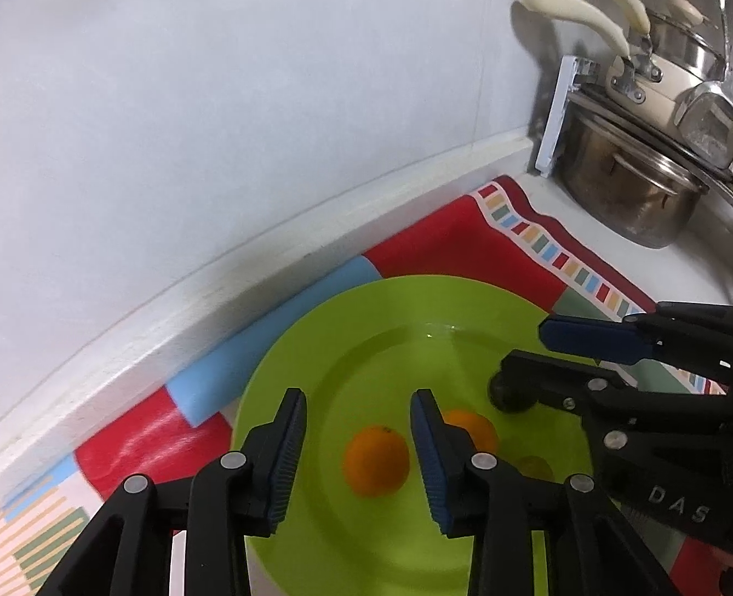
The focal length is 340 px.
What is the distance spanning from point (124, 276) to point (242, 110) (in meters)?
0.10

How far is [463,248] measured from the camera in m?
0.26

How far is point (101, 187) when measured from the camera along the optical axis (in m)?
0.10

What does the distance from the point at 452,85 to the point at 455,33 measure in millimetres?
45

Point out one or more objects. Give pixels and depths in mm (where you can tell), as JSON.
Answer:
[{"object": "plate", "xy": [362, 314], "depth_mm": 205}, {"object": "counter", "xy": [702, 270]}, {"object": "orange", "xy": [376, 462], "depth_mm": 134}]

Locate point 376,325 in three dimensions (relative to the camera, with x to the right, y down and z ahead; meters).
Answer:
(0.006, 0.016, 0.203)

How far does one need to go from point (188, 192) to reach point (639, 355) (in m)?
0.22

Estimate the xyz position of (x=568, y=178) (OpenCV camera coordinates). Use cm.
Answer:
(24.7, -14.8, 34.0)

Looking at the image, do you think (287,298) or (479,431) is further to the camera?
(287,298)

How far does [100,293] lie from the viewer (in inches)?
5.13

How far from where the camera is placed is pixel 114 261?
129mm

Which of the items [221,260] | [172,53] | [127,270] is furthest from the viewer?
[221,260]

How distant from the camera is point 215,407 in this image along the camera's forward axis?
0.17 meters

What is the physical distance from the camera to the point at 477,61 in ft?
0.71

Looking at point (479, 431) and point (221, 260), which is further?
point (221, 260)

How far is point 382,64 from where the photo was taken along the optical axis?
0.548 ft

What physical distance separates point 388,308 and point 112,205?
0.17m

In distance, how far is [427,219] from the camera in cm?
26.3
